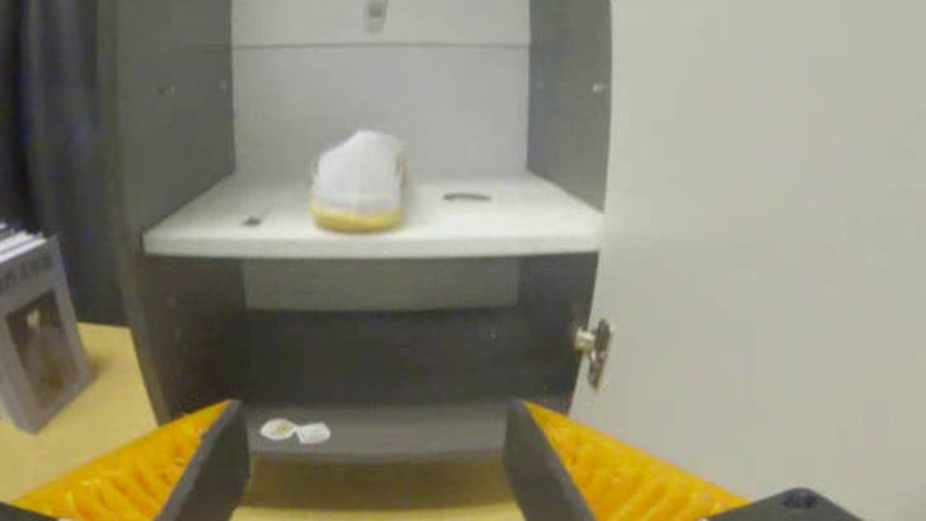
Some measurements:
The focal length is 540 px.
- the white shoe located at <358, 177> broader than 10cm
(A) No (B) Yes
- A
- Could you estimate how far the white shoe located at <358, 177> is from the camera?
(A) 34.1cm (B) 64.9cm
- A
